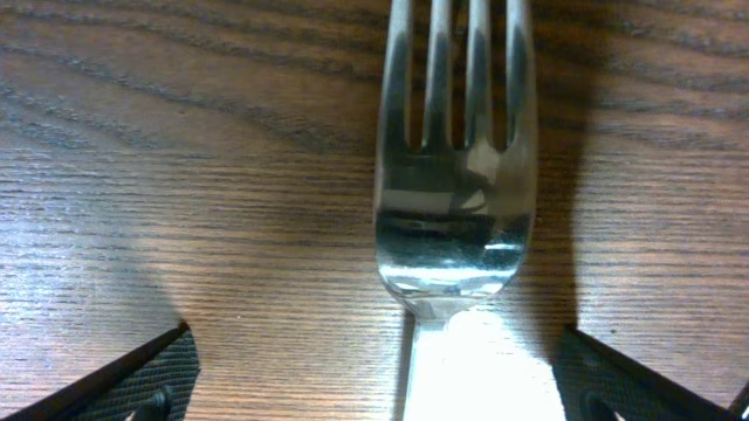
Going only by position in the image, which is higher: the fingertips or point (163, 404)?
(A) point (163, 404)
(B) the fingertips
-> (B) the fingertips
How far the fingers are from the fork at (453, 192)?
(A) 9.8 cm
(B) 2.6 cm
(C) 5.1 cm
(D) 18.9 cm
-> (C) 5.1 cm
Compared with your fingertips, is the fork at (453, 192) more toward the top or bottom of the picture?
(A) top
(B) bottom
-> (A) top
